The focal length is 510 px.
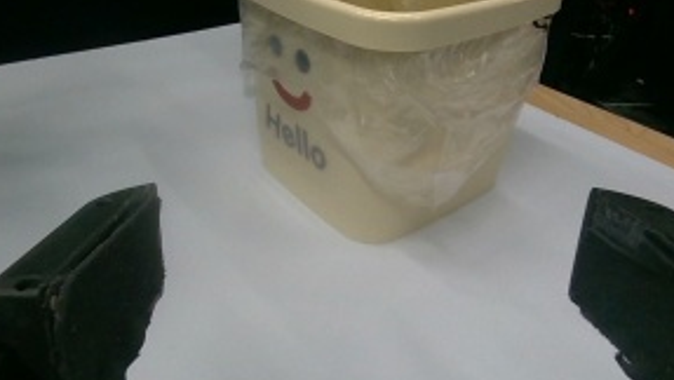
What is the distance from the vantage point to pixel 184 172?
385 mm

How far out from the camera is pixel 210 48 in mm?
596

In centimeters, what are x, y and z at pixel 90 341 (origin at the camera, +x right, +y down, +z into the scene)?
(-3.3, 2.0, 6.7)

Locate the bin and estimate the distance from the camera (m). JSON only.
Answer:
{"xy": [372, 155], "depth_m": 0.286}

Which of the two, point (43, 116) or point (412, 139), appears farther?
point (43, 116)

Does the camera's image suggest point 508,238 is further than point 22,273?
Yes

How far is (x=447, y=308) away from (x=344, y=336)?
0.062 metres

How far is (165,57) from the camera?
569 millimetres

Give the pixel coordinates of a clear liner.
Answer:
(430, 130)

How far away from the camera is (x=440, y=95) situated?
0.272 metres

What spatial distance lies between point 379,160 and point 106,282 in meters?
0.225

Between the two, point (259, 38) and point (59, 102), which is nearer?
point (259, 38)

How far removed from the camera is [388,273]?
12.11 inches

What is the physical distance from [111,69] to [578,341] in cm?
49.9

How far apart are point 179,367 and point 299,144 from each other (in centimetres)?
15.2

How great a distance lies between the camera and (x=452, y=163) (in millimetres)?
306

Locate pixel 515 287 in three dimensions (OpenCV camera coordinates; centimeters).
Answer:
(10.4, 5.7, 30.2)

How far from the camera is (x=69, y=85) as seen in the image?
50.0cm

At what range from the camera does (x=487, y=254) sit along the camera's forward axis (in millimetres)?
324
